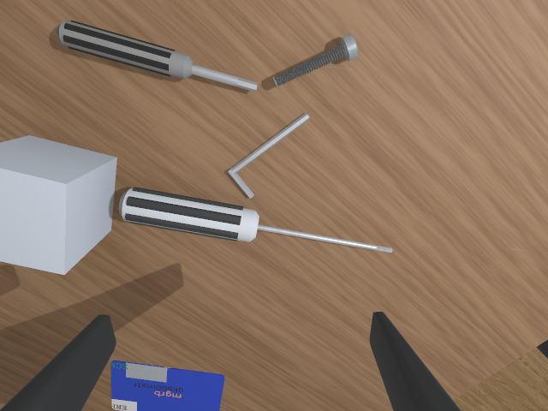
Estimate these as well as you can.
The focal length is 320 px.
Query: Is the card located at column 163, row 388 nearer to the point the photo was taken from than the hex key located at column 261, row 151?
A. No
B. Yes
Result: A
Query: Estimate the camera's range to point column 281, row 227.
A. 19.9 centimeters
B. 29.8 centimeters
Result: A
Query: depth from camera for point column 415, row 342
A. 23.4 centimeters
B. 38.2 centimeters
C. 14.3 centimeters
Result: A
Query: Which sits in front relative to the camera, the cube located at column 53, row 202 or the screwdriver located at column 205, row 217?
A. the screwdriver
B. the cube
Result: B
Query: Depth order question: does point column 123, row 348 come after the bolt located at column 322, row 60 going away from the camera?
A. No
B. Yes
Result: B
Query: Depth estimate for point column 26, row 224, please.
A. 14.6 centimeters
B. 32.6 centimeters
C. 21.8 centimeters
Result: A
